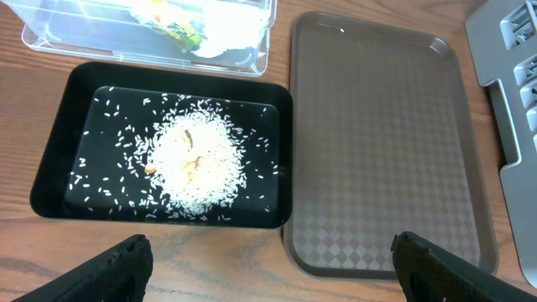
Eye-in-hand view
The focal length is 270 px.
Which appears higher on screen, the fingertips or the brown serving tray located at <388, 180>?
the brown serving tray located at <388, 180>
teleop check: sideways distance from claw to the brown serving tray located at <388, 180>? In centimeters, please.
right by 17.1
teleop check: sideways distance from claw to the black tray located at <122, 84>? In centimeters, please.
left by 19.8
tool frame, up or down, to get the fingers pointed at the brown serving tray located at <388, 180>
down
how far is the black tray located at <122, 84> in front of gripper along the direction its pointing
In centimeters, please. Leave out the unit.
29.2
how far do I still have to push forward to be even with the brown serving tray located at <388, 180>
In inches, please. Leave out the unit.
10.3
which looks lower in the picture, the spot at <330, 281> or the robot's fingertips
the spot at <330, 281>
